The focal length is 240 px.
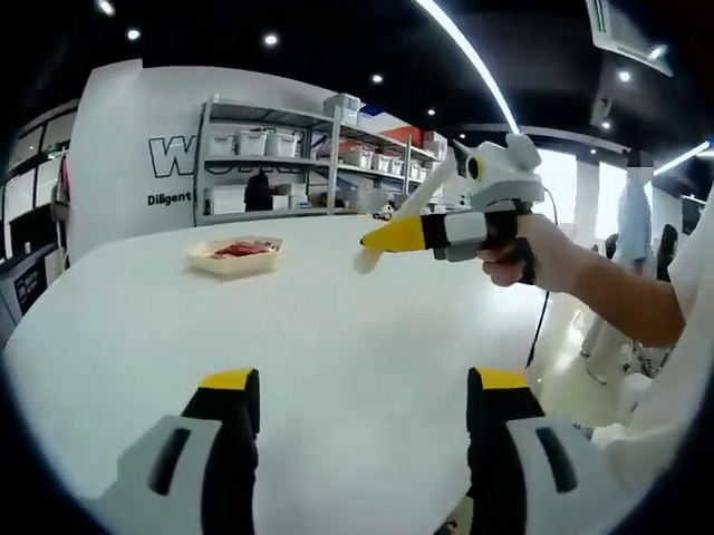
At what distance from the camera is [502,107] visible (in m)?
2.541

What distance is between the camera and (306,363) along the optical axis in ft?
0.660

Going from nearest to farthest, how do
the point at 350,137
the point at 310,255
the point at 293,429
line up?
the point at 293,429, the point at 310,255, the point at 350,137

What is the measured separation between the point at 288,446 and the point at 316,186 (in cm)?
332.3

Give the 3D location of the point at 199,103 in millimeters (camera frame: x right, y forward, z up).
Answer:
(-1767, 1601, 1808)

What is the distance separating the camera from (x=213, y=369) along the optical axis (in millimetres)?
171

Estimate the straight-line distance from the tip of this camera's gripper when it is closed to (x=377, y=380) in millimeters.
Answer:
78

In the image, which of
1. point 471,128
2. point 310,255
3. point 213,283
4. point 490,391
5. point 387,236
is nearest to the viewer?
point 490,391

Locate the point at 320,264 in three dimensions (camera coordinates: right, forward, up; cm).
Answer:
(-8.6, 48.9, 1.0)

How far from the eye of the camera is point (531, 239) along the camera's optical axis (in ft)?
0.583

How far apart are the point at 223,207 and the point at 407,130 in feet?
11.379

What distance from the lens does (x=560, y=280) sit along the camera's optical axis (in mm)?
184

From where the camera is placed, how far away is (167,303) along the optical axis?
0.868 feet

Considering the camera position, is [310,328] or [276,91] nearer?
[310,328]

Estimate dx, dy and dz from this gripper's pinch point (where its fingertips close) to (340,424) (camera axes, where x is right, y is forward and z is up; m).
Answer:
(-0.012, 0.015, -0.058)

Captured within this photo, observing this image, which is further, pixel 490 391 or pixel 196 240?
pixel 196 240

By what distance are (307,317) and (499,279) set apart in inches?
9.01

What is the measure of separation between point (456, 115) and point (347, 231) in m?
4.479

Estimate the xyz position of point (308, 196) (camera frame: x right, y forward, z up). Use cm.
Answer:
(-72.8, 306.0, 99.3)

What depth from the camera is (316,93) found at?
2574 millimetres

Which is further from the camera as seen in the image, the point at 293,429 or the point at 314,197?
the point at 314,197

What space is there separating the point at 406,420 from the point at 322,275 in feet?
1.041

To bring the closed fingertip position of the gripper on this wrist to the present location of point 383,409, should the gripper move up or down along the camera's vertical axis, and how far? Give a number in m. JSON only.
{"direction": "down", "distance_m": 0.055}

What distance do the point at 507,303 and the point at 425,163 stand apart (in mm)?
4613

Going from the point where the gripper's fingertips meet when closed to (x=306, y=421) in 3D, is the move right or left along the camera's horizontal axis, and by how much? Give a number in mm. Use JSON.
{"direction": "left", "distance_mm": 37}

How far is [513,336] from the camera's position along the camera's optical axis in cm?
24.9

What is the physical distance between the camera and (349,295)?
351mm
